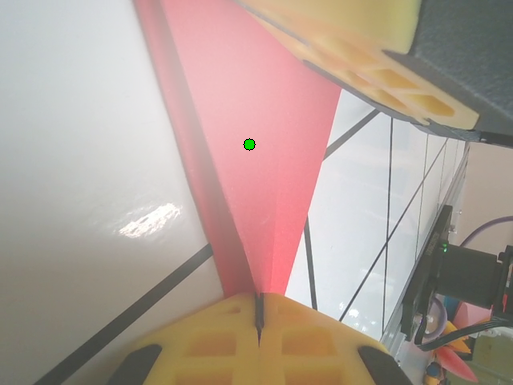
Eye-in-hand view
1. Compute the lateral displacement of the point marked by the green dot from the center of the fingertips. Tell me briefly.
Best guess: 3 mm to the left.
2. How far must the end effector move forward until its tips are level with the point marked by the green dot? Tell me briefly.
Estimated 10 mm.
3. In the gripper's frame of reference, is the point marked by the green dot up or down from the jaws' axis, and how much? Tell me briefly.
Around 48 mm up, I think.
